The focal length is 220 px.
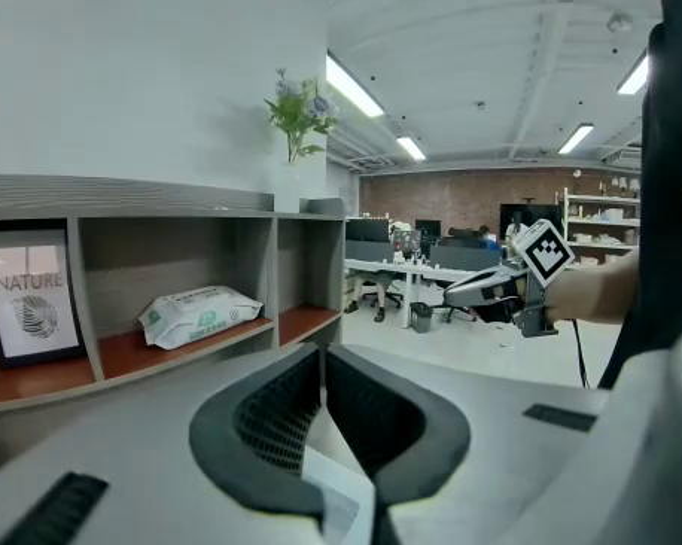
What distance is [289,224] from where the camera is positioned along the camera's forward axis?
1.999 feet

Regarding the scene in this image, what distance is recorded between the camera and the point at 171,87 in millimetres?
267

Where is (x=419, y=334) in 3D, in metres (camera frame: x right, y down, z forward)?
(0.899, 0.724, 2.562)

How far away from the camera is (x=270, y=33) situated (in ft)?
1.316

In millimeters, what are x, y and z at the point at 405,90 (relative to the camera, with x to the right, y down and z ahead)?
(838, -2164, 2152)

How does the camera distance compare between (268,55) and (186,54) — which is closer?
(186,54)

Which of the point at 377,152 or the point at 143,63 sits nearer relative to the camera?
the point at 143,63

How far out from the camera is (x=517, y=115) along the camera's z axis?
230.1 centimetres

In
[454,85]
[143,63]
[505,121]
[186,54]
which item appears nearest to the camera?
[143,63]

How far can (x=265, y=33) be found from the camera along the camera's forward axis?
390 mm

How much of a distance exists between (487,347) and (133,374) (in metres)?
2.771

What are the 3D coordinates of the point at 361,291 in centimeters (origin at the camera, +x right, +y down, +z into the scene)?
(30.0, 28.1, 338.0)

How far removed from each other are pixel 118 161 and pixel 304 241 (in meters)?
0.511

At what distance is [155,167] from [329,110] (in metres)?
0.350

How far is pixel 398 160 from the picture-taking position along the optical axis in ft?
13.852

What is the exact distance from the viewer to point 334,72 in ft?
4.344

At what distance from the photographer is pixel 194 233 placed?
390 millimetres

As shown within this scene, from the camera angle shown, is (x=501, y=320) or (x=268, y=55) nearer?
(x=501, y=320)

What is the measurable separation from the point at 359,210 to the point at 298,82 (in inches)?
181.69

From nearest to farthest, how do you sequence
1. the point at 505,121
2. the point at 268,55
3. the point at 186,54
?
the point at 186,54 → the point at 268,55 → the point at 505,121

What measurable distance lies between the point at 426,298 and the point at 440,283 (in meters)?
0.730

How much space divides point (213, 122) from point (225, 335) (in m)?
0.431

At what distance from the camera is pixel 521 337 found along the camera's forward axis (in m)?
2.313
